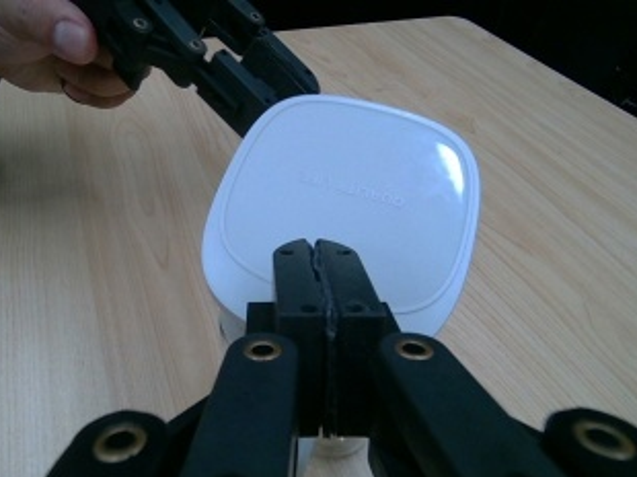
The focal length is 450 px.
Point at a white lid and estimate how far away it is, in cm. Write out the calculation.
Location: (352, 173)
Edge pixels: (215, 202), (475, 222)
Span in the image = √((475 - 215)² + (222 - 202)²) = 261 px
Real span ≈ 7.4 cm
Distance from the camera = focal length · real span / span in the image = 450 · 7.4 / 261 = 12.8 cm
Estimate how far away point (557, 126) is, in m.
0.408
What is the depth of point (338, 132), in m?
0.144
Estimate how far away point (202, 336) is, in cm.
23.6
